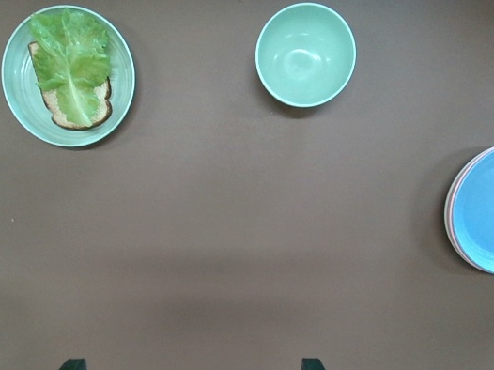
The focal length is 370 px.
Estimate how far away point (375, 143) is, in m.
0.550
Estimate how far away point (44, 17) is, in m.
0.516
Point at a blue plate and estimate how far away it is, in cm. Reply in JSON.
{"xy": [485, 194], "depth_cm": 54.6}
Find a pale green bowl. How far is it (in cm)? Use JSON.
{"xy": [305, 53], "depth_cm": 52.6}
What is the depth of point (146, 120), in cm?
55.9
